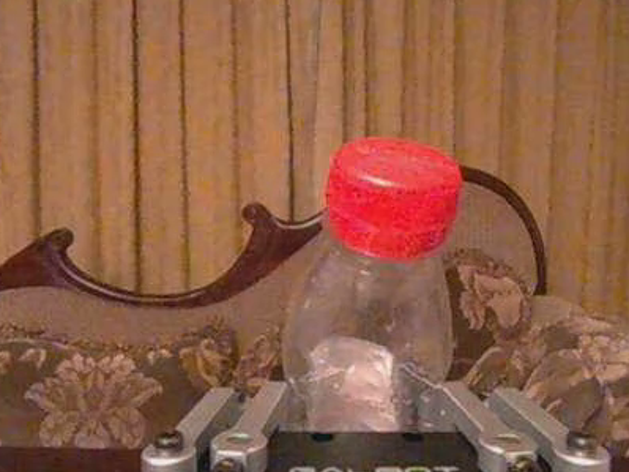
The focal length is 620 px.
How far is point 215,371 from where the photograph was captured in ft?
5.016

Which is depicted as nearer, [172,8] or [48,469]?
[48,469]

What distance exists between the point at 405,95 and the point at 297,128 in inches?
16.06

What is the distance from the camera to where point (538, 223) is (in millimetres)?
2256

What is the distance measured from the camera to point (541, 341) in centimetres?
135.6

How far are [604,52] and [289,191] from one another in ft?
4.070

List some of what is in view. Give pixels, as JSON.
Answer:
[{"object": "red-capped bottle", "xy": [369, 303]}]

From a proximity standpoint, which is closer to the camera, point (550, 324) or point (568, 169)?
point (550, 324)

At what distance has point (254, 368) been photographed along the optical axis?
1469 millimetres

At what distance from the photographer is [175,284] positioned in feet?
7.538

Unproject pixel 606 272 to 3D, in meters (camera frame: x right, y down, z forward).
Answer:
(1.096, 0.137, 2.294)

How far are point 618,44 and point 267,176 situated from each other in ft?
4.428

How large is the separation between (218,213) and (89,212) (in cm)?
47.6

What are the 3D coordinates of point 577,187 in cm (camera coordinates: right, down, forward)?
(96.7, -17.9, 224.6)

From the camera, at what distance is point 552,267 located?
7.536 feet

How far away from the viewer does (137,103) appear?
7.308ft

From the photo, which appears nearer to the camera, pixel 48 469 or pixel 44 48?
pixel 48 469

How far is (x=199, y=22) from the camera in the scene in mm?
2193
